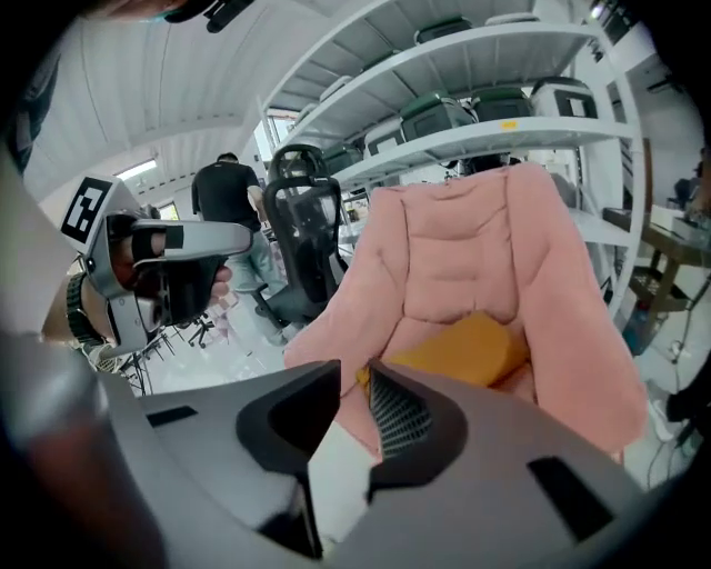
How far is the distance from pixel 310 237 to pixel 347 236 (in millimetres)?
327

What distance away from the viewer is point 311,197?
67.5 centimetres

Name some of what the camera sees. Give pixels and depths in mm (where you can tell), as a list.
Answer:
- pillow (461,347)
- chair (467,256): 479 mm

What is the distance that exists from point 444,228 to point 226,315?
4.839ft

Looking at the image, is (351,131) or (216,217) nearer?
(216,217)

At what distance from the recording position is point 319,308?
775 mm

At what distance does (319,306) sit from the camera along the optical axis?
0.773 meters

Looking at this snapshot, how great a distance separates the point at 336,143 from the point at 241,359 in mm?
2104

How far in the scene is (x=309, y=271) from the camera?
74.0 cm

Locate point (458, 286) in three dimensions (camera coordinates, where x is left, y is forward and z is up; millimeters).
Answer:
(-324, 486, -16)

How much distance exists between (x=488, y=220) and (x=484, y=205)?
0.051 m

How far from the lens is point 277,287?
1248mm

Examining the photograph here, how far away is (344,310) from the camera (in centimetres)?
39.2

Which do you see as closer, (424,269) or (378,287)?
(378,287)

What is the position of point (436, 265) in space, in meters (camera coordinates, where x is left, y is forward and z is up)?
(-0.266, 0.528, 0.054)

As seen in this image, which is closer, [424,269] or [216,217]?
[424,269]

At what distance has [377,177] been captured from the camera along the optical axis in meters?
1.243

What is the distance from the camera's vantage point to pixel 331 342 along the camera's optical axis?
329 millimetres
